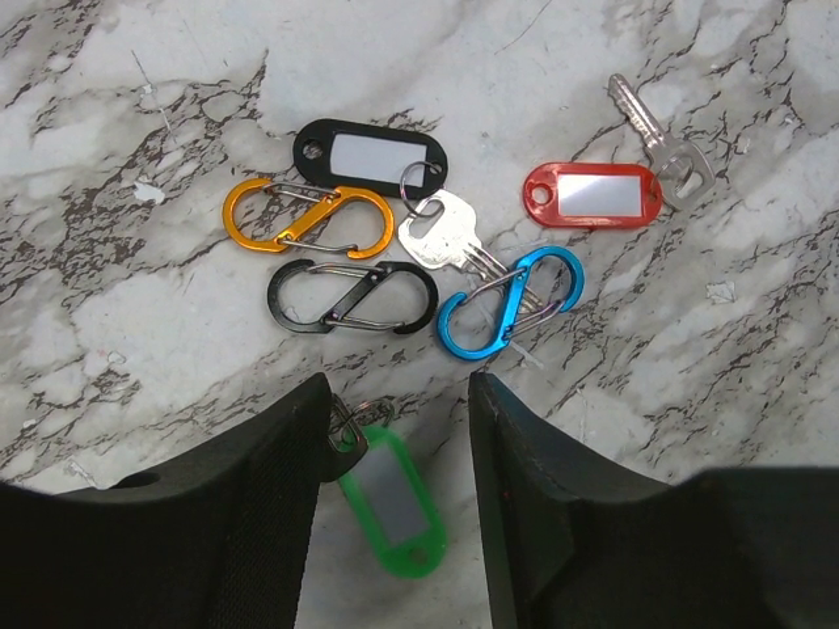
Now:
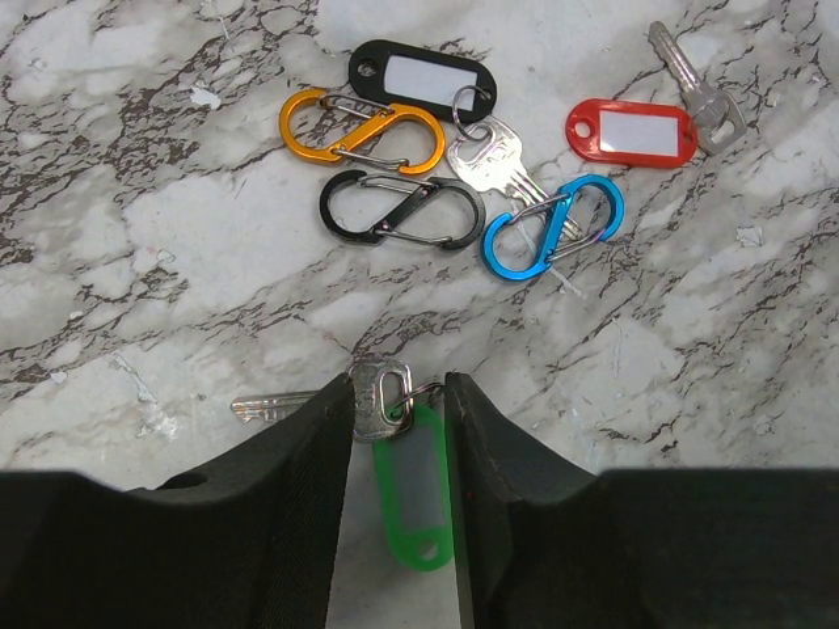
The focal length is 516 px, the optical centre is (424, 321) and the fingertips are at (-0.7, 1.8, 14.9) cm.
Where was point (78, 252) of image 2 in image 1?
[28, 360]
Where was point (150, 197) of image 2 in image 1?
[97, 299]
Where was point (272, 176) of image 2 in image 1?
[219, 268]
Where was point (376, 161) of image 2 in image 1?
[324, 249]
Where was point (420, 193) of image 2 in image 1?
[370, 278]
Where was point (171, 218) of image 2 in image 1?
[119, 318]
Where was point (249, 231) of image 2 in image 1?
[199, 326]
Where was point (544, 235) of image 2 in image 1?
[503, 309]
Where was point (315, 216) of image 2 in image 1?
[264, 308]
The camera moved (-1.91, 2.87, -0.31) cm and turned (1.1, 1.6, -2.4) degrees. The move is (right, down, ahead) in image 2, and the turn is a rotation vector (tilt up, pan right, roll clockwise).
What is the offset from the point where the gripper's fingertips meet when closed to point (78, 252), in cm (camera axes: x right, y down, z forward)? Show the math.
Same point in image 1: (28, 360)
Lens distortion: small
Without the rotation = (28, 360) rotated by (-1.1, -1.6, 2.4) degrees = (2, 354)
Disparity in y = 354 − 252 = 102 px
Pixels from centre = 354 − 321 = 33 px
Depth = (focal length × move down − pixels from centre × move ahead) ÷ disparity = (516 × 2.87 − 33 × (-0.31)) ÷ 102 = (1480.92 − (-10.23)) ÷ 102 = 1491.15 ÷ 102 = 14.6 cm
Right of the camera = (x − centre x) × depth ÷ focal length = (78 − 424) × 14.6 ÷ 516 = -9.8 cm
Down from the camera = (y − centre y) × depth ÷ focal length = (252 − 321) × 14.6 ÷ 516 = -2.0 cm
From the fingertips = (right, down, depth) − fingertips = (-9.8, -2.0, 14.6) − (-0.7, 1.8, 14.9) = (-9.1, -3.8, -0.3) cm
Would closing now pinch that exact spot? no
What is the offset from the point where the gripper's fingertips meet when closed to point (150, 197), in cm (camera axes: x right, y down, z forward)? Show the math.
Same point in image 1: (97, 299)
Lens distortion: small
Without the rotation = (97, 299) rotated by (-1.1, -1.6, 2.4) degrees = (78, 294)
Disparity in y = 294 − 197 = 97 px
Pixels from centre = 294 − 321 = -27 px
Depth = (focal length × move down − pixels from centre × move ahead) ÷ disparity = (516 × 2.87 − (-27) × (-0.31)) ÷ 97 = (1480.92 − 8.37) ÷ 97 = 1472.55 ÷ 97 = 15.2 cm
Right of the camera = (x − centre x) × depth ÷ focal length = (150 − 424) × 15.2 ÷ 516 = -8.1 cm
Down from the camera = (y − centre y) × depth ÷ focal length = (197 − 321) × 15.2 ÷ 516 = -3.7 cm
From the fingertips = (right, down, depth) − fingertips = (-8.1, -3.7, 15.2) − (-0.7, 1.8, 14.9) = (-7.4, -5.5, 0.3) cm
Would closing now pinch that exact spot? no
